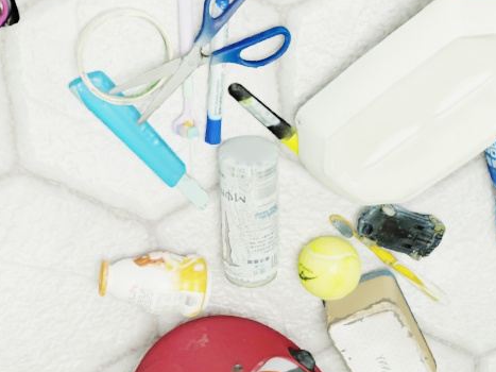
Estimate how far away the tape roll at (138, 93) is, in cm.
86.5
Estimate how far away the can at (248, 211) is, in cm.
95.3
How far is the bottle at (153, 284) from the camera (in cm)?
97.0
